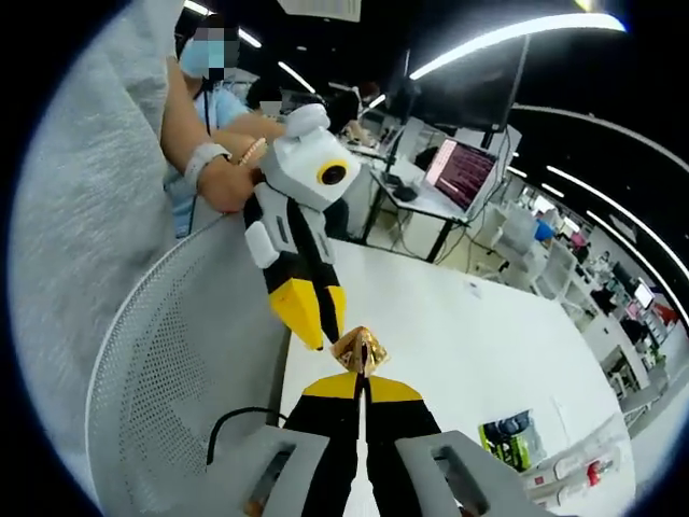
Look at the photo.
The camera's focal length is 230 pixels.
**Estimate the camera's range to point [478, 263].**
About 268.2 cm.

**nearer the camera? point [392, 186] or point [466, 290]**
Point [466, 290].

**Please compute the straight-line distance between point [478, 263] and point [407, 294].**
About 264.9 cm.

